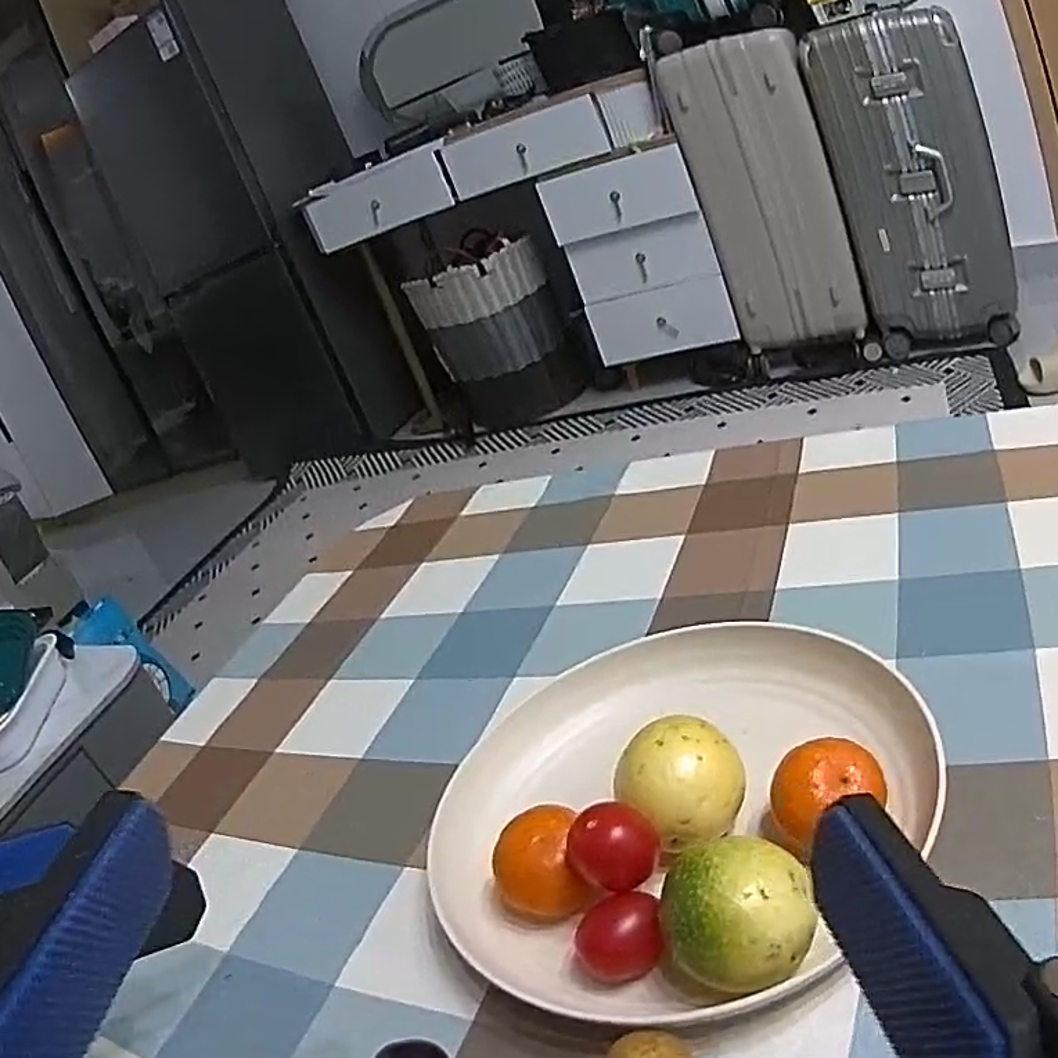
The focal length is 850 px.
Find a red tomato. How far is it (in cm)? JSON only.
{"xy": [608, 844], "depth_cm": 26.4}
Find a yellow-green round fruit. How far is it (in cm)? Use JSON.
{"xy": [677, 769], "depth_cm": 28.1}
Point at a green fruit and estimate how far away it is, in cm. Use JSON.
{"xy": [740, 920], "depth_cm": 22.1}
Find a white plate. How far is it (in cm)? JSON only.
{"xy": [778, 688], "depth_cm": 35.2}
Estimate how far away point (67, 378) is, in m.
2.831
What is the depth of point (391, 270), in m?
2.211
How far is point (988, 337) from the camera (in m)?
1.541
